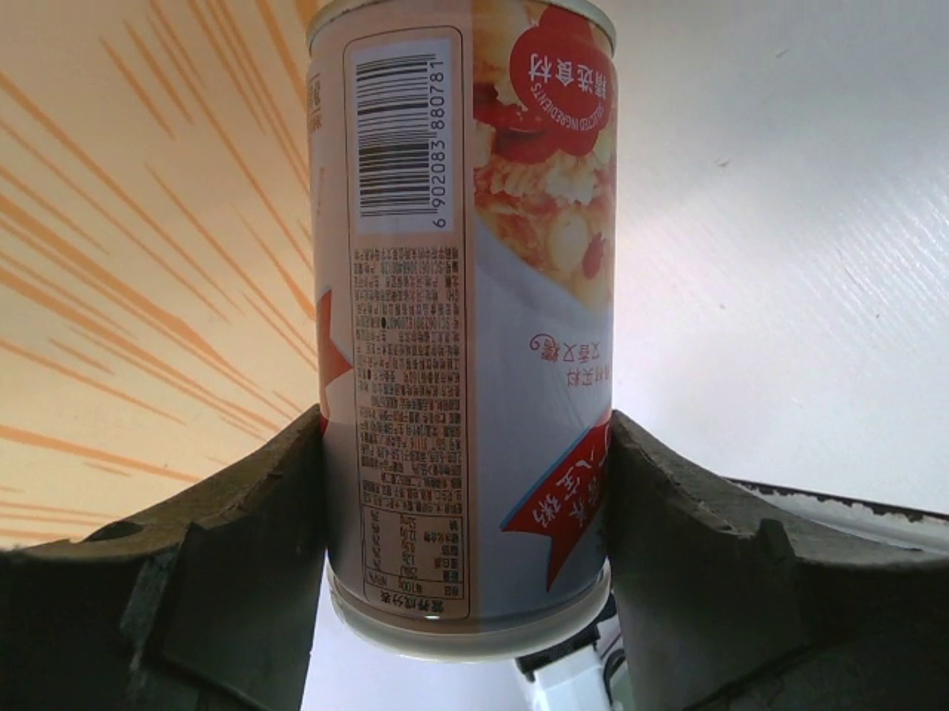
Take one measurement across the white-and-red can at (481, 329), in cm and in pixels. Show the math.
Physical size ≈ 5.5 cm
Edge pixels: (318, 329), (611, 329)
Apparent size = 611 − 318 = 293 px
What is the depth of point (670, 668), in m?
0.092
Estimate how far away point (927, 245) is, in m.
0.129
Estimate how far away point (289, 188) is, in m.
0.165
